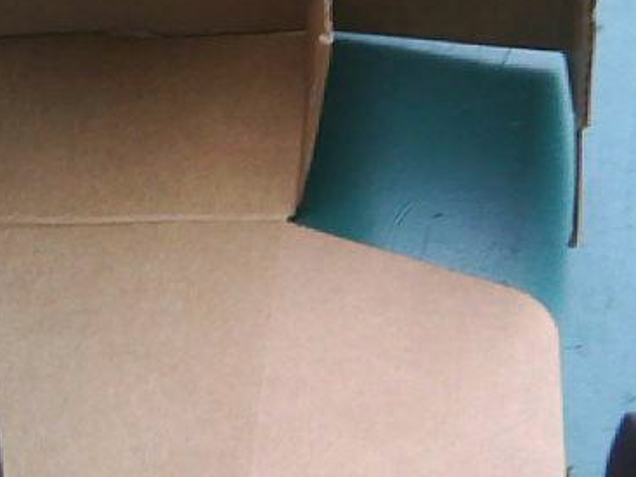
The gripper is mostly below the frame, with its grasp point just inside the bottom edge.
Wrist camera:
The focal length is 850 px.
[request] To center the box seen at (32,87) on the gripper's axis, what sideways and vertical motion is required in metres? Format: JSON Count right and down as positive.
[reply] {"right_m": -0.118, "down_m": -0.003}
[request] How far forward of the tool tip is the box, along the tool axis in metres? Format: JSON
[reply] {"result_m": 0.275}
